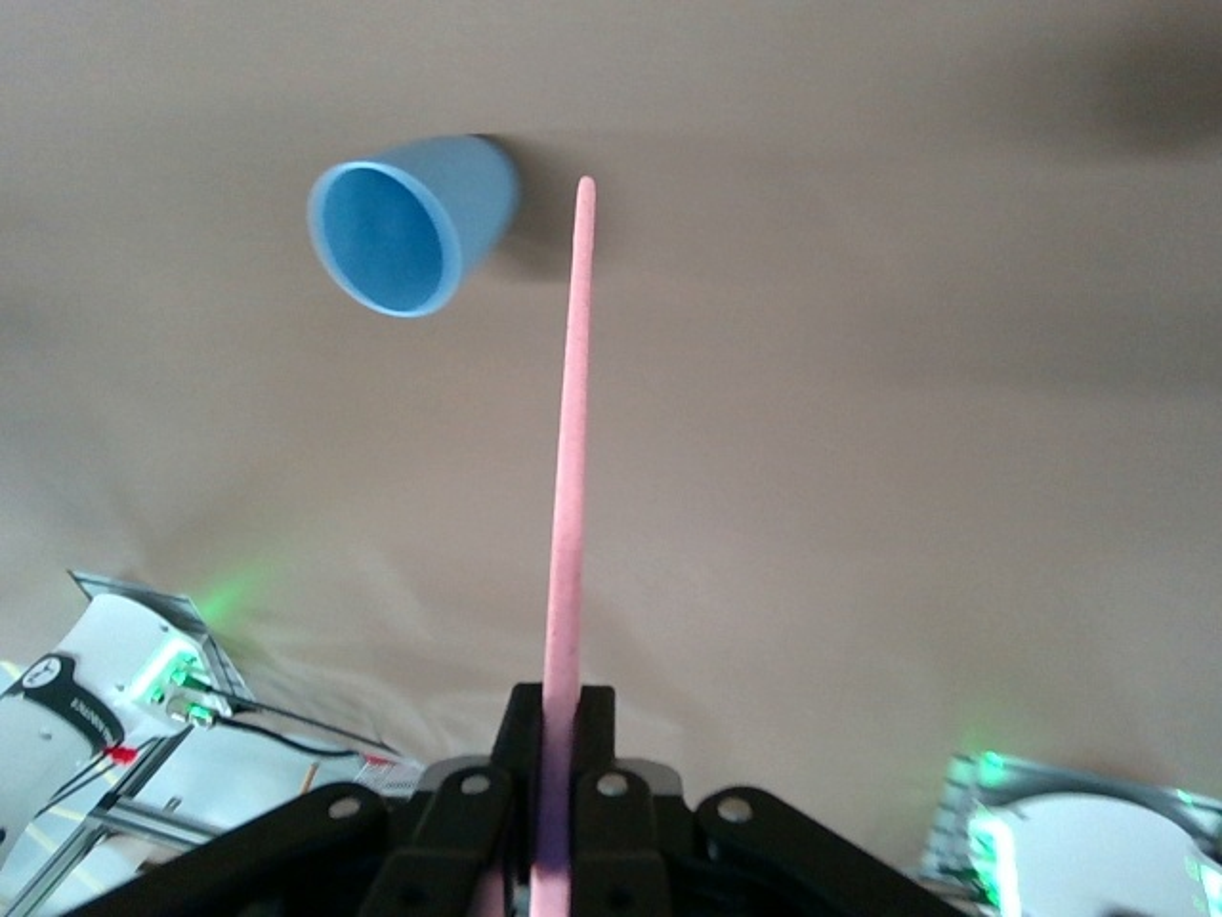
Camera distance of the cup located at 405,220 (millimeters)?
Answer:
approx. 429 mm
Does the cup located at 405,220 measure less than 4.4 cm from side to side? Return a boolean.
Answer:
false
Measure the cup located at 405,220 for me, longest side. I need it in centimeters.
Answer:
approx. 11.4 cm
